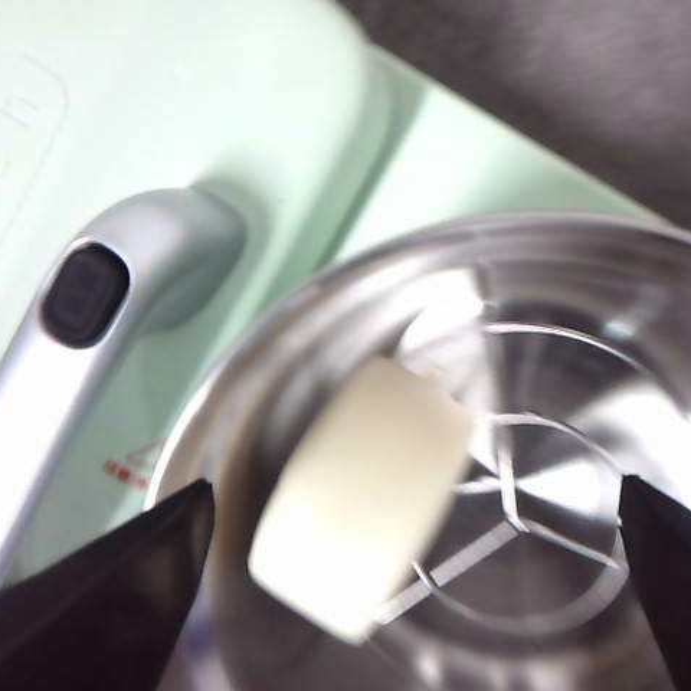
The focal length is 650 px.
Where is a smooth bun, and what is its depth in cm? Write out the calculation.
Position in the image: (357, 497)
Edge pixels: (291, 606), (436, 384)
Apparent span = √((436 − 291)² + (606 − 384)²) = 265 px
Physical span ≈ 5.9 cm
Distance = focal length × physical span / apparent span = 650 × 5.9 / 265 = 14.5 cm
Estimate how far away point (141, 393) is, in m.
0.17
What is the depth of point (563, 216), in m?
0.11
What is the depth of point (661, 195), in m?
0.24
